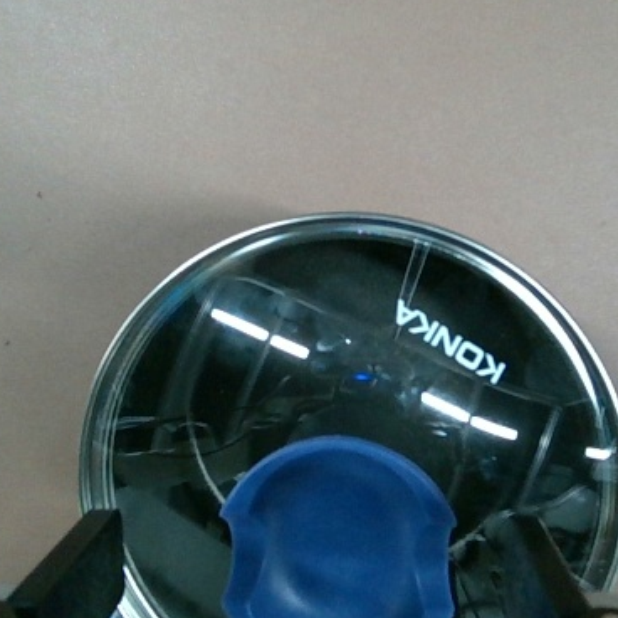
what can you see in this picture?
a clear round lid with a shiny metal rim, a blue knob and the word konka on it, in front of a plain tan surface, with dark gripper fingers at the bottom.

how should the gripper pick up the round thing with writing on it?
close the fingers on the sides of the blue knob and lift gently, since the clear part looks like glass and could break.

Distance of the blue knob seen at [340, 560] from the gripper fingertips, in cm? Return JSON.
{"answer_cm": 0.8}

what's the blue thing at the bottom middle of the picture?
it's the knob on a clear, round lid.

